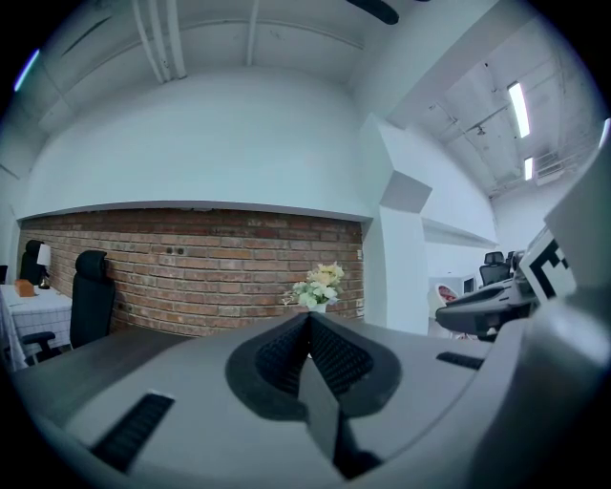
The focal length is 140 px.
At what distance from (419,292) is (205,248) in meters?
1.256

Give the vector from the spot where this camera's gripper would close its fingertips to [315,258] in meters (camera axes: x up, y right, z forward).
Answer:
(-0.029, 0.045, 0.695)

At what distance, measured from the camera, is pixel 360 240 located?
35.85 inches

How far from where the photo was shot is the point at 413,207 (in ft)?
2.689

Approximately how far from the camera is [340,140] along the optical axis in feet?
2.763

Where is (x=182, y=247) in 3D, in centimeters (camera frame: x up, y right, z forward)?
(-2.1, -63.9, 61.3)

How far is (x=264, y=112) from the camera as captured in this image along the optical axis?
72.3cm

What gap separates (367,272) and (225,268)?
2.639 feet

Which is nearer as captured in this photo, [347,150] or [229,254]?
[229,254]

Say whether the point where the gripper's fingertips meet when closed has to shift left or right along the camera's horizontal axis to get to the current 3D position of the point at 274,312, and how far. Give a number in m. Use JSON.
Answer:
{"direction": "left", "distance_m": 0.171}

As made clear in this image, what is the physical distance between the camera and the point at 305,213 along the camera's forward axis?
750 mm

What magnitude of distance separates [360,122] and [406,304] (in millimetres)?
1402

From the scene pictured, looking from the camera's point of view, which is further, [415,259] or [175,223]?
[415,259]

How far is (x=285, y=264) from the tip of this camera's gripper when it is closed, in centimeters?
65.6

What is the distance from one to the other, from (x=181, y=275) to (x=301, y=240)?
66.4cm

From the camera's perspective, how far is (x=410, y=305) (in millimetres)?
705

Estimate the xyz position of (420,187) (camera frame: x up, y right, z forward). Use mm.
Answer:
(347, 705, 719)

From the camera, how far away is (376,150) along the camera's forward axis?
2.405 ft

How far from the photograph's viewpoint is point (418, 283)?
0.748 m

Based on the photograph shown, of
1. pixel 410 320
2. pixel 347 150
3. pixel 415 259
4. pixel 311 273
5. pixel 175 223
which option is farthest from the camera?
pixel 347 150

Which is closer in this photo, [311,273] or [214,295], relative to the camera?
[311,273]

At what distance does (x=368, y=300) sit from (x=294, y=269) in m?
0.492

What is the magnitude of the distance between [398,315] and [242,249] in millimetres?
920

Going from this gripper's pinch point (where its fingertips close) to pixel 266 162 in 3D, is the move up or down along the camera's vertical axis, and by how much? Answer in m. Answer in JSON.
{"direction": "up", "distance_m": 0.469}

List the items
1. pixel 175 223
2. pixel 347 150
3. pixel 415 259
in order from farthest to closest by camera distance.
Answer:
pixel 347 150 → pixel 415 259 → pixel 175 223

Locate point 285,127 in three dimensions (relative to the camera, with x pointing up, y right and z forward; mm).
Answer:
(717, -124, 740)

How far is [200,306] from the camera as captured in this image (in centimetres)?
59.3
